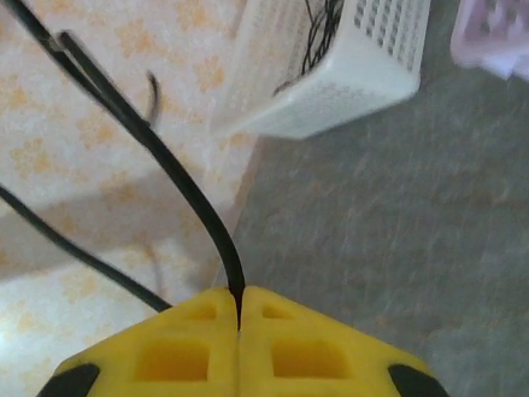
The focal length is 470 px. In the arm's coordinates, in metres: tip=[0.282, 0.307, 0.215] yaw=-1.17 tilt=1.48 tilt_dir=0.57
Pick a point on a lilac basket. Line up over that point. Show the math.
Lilac basket: pixel (519, 4)
Where the gripper would land: right of the image
Offset right in the image ≈ 0.063 m (measured parallel to the ground, though from here the point appears left of the landing spot)
Offset up in the image ≈ 0.202 m
Image right, in the arm's axes = (cos(yaw), sin(yaw)) = (cos(-1.17), sin(-1.17)) = (0.390, -0.921)
Image up, in the arm's axes = (-sin(yaw), cos(yaw)) = (0.921, 0.390)
Move = offset right × image right + offset up × image up = 0.063 × (0.390, -0.921) + 0.202 × (0.921, 0.390) = (0.211, 0.021) m
New position = tip + move = (0.282, 0.307) + (0.211, 0.021) = (0.493, 0.328) m
Distance to move = √(0.211² + 0.021²) = 0.212 m
Lined up to begin with (within 0.02 m)? 0.212 ≥ 0.02, so no
